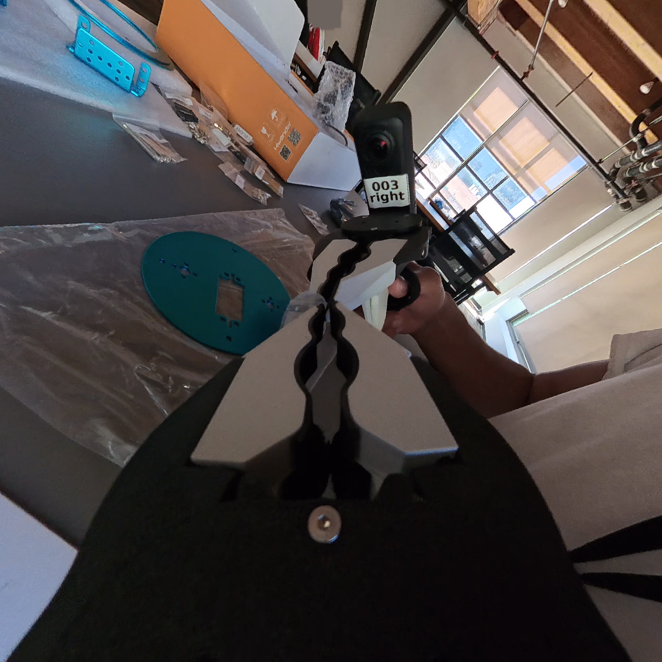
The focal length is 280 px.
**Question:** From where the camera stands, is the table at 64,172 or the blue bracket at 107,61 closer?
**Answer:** The table

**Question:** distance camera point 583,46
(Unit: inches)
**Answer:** Roughly 142.7 in

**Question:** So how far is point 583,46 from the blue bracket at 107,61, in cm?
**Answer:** Roughly 596.9 cm

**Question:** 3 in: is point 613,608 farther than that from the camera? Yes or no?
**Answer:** Yes

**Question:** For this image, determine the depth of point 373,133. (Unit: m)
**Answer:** Roughly 0.214 m

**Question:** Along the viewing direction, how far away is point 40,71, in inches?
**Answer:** Roughly 8.4 in

